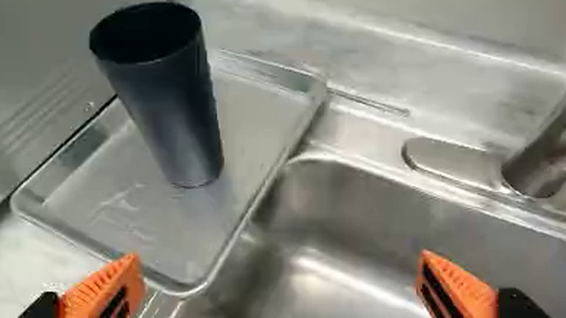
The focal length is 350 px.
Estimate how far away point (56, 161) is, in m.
0.390
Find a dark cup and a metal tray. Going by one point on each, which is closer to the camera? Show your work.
Dark cup: pixel (148, 47), depth ≈ 31.6 cm
Metal tray: pixel (103, 194), depth ≈ 38.2 cm
Depths: 31.6 < 38.2
Answer: dark cup
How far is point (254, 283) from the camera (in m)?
0.495
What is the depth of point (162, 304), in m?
0.327
